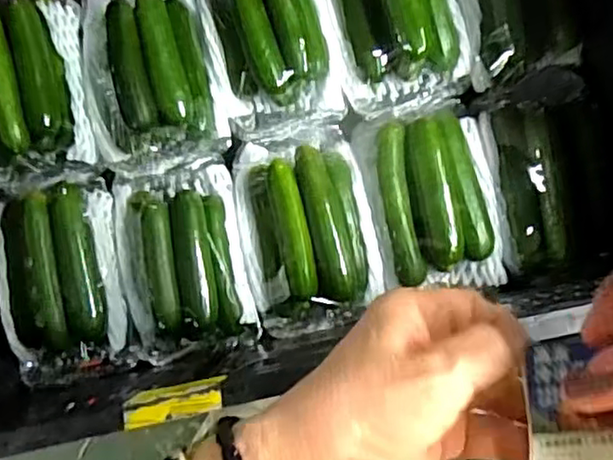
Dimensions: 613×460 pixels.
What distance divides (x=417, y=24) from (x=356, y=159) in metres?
0.127

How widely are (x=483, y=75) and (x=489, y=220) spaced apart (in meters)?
0.130

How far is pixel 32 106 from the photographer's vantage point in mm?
556

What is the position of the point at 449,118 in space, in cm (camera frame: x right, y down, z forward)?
(12.6, -9.8, 57.9)

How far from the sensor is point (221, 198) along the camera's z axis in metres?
0.590

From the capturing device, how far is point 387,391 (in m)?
0.247

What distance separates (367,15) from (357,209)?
173 mm

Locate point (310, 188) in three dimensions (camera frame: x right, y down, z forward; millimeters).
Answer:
(3, -35, 559)

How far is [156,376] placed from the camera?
1.923 ft

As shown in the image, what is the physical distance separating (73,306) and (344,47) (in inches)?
12.96

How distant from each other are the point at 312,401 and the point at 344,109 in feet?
1.299

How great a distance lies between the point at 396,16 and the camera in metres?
0.558

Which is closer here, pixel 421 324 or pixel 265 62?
pixel 421 324

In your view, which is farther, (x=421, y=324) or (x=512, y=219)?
(x=512, y=219)

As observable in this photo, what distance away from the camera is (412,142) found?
1.847 ft

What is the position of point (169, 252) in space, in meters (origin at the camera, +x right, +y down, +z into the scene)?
(-0.116, 0.019, 0.557)

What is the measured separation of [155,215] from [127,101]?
0.322 feet

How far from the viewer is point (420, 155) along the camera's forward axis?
55.9cm

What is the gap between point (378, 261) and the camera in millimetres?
575

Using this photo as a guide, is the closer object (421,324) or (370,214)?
(421,324)

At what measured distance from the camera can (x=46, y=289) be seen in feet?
1.807
